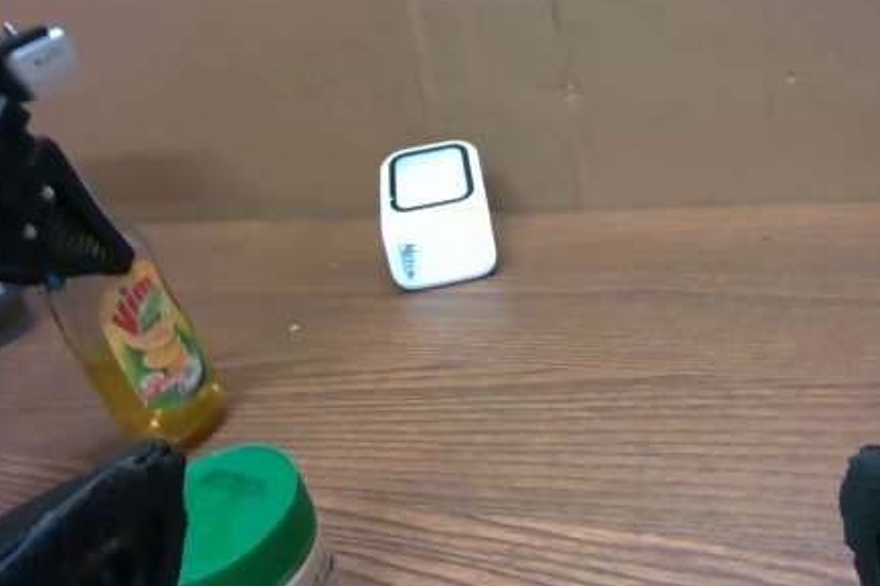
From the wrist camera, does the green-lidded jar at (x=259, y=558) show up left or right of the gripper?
left
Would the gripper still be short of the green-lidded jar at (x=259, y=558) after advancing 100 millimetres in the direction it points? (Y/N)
N.
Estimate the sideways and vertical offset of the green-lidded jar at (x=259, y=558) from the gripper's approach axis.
Left 93 millimetres; down 123 millimetres.
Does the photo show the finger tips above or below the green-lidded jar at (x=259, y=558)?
Above.
